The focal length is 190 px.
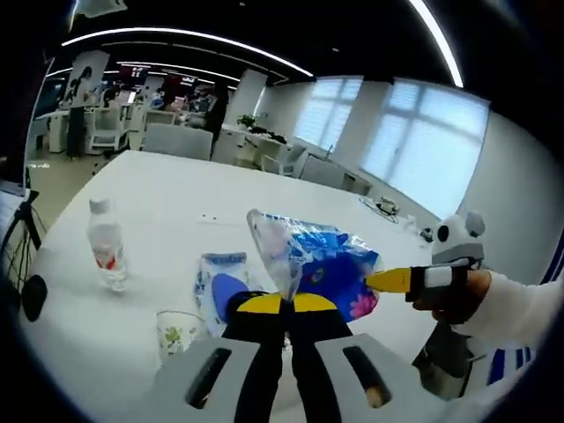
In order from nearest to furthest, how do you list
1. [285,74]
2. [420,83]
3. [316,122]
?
1. [420,83]
2. [316,122]
3. [285,74]

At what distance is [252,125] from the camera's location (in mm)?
3520

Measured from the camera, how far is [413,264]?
0.747m

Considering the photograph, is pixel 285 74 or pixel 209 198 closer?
pixel 209 198

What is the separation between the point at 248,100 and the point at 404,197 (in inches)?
208.94

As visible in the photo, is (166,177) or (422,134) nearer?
(166,177)

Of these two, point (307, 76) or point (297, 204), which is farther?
point (307, 76)

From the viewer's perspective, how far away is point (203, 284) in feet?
1.012

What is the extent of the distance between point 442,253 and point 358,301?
14.3cm

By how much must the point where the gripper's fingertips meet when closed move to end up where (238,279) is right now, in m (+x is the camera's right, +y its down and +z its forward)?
(-0.097, 0.091, 0.227)

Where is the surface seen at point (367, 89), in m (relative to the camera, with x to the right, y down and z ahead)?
(1.464, -2.185, 2.630)

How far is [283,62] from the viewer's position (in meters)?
3.263

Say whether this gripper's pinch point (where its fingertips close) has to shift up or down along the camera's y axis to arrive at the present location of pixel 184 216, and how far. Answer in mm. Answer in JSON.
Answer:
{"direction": "up", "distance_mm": 32}

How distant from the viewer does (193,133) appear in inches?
38.06

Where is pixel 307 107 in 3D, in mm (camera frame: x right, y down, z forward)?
(507, -2486, 4045)

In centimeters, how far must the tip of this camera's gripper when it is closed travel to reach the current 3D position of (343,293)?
6.7

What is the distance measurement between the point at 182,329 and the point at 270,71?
6.137 metres

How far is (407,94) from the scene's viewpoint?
2.008 metres

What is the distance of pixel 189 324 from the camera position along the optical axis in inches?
7.34

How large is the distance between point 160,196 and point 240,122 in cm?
346.6

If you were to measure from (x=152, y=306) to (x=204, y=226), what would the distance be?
280 mm

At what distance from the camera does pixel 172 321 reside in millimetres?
176

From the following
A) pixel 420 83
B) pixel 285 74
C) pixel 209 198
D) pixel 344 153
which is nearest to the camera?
pixel 209 198

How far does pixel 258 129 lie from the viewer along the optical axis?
349.2 centimetres

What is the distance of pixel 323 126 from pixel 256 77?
3.344 meters

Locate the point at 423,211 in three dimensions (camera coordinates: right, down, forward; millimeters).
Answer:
(1719, 24, 1896)

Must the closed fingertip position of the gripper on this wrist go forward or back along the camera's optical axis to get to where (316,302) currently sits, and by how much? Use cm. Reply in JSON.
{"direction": "back", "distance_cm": 2.7}
